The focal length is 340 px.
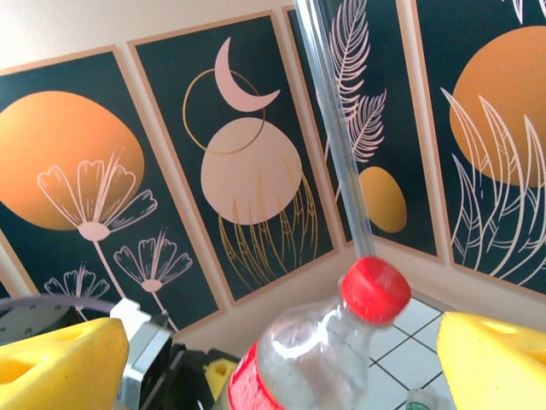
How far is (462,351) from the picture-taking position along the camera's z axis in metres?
0.081

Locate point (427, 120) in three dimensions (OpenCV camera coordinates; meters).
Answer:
(0.291, -0.166, 0.628)

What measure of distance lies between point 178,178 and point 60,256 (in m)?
0.279

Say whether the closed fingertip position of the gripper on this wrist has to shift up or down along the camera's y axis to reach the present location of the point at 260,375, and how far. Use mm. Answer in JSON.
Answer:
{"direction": "down", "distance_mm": 57}

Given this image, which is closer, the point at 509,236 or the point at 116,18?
the point at 509,236

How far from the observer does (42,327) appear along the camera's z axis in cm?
25.2

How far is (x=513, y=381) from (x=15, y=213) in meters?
0.769

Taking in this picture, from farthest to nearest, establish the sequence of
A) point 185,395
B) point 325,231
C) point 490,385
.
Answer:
point 325,231 > point 185,395 > point 490,385

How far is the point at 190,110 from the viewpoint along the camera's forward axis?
0.721 meters

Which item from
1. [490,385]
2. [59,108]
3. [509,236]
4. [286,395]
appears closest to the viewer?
[490,385]

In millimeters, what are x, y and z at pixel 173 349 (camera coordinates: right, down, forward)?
(-88, 125, 297)

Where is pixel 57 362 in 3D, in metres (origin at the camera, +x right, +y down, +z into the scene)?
(-0.043, 0.031, 0.067)

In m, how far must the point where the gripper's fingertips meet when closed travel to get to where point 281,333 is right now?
0.095

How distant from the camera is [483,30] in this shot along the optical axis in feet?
1.585

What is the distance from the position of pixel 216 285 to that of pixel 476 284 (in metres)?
0.569

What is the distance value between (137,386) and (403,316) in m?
0.691

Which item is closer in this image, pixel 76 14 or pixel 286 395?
pixel 286 395

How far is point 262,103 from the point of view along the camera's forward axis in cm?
78.5

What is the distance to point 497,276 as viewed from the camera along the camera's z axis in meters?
0.630

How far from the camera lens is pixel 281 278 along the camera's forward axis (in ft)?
2.908

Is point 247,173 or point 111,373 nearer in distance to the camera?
point 111,373

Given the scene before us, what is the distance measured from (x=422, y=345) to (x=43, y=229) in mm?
788

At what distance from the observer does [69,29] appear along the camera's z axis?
60.7 cm

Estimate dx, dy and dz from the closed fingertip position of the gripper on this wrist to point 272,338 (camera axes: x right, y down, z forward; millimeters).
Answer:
(-2, 37, 91)

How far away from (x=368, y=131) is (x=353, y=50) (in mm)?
180

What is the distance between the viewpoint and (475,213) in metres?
0.619

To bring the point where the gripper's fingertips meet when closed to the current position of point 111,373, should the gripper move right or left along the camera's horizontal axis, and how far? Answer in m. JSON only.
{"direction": "left", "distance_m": 0.044}
